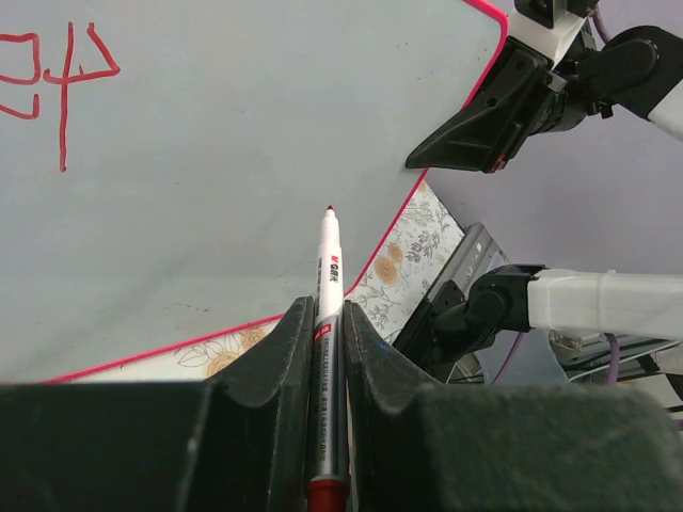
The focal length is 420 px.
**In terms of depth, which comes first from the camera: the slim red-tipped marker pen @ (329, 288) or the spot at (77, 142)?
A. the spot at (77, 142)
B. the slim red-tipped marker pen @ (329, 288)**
B

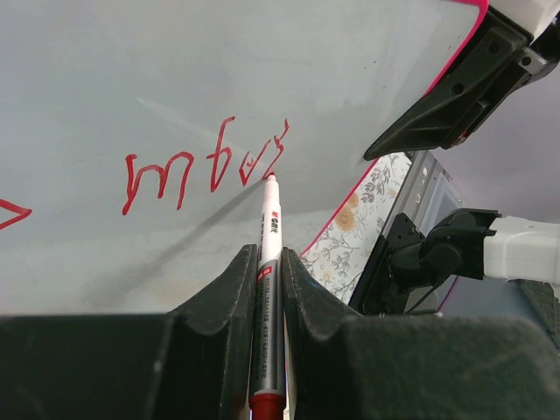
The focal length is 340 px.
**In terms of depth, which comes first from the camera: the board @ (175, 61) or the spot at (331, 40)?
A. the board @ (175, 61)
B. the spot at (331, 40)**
A

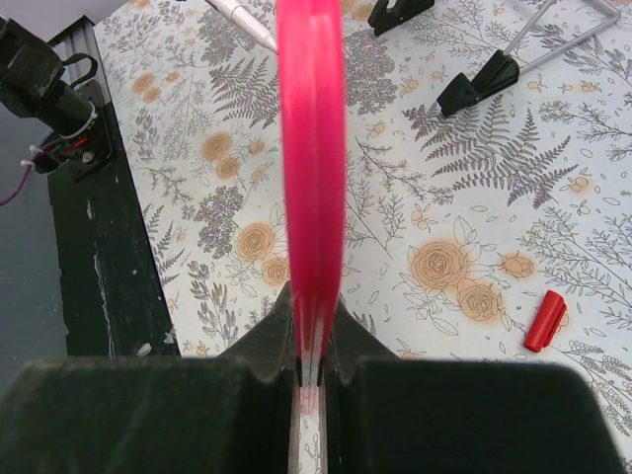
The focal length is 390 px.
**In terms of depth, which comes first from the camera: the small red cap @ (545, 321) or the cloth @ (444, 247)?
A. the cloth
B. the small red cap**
B

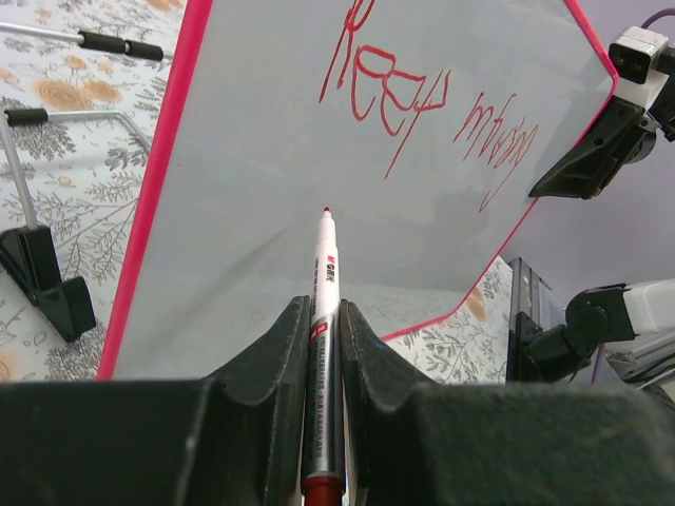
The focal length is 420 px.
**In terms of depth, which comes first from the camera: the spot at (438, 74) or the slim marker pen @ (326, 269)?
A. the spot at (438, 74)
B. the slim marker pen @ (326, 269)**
B

